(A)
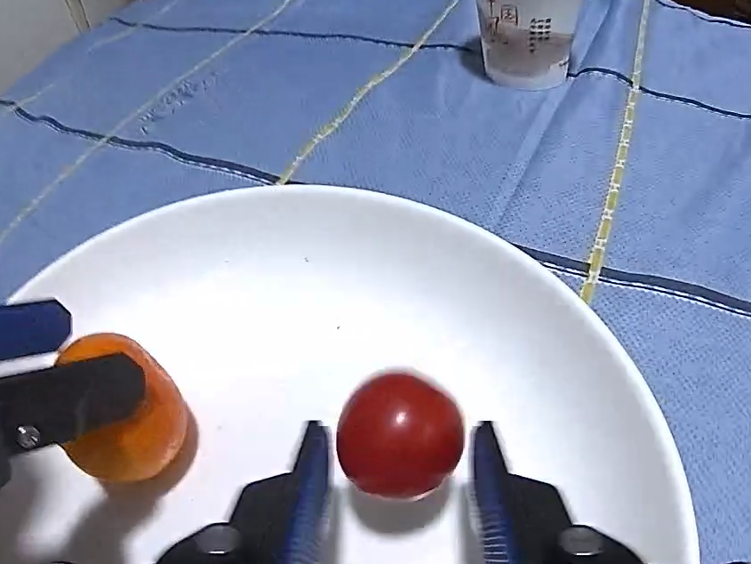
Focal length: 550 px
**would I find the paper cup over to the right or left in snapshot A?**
right

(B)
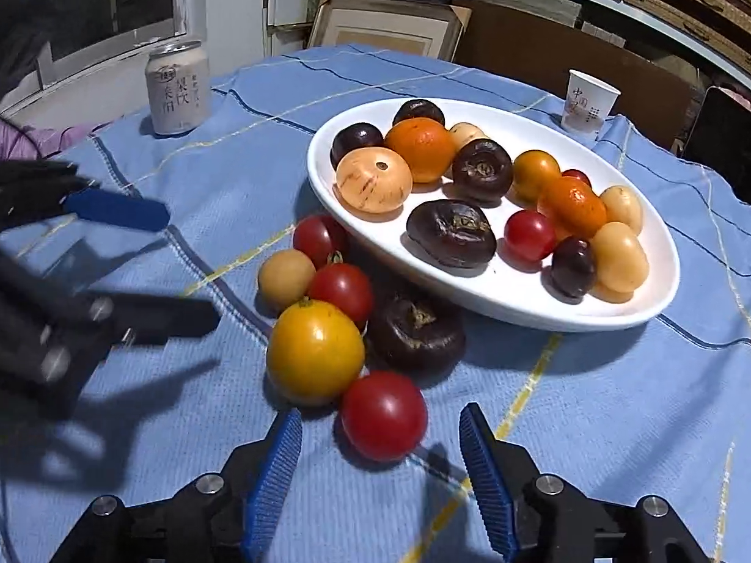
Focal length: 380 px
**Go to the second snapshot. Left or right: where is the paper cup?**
right

